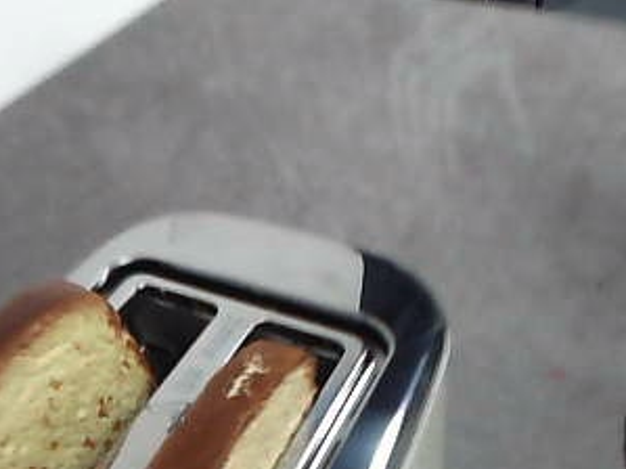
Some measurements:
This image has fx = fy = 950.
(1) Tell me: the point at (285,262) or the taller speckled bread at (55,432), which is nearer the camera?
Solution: taller speckled bread at (55,432)
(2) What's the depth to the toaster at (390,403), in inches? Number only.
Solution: 13
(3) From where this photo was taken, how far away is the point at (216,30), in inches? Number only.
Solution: 38
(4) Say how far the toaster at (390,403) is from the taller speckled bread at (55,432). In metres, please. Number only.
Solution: 0.11
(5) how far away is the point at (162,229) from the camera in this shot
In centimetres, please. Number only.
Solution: 40
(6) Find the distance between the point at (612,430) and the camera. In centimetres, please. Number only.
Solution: 54
